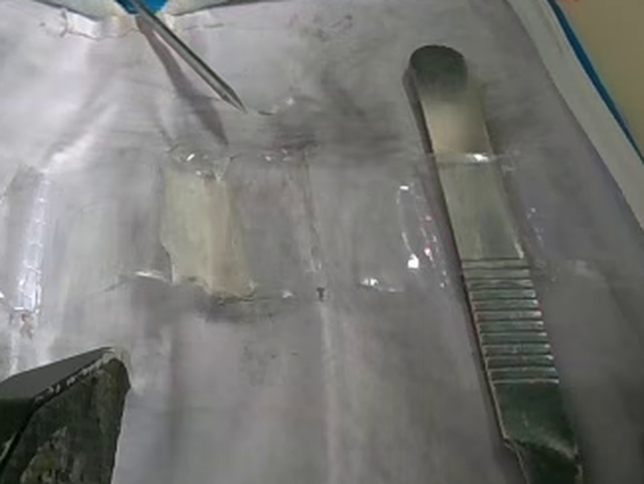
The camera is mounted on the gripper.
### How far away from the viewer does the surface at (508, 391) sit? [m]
~0.102 m.

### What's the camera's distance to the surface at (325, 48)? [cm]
~15.8 cm.

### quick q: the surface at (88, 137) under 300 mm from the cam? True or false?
True.

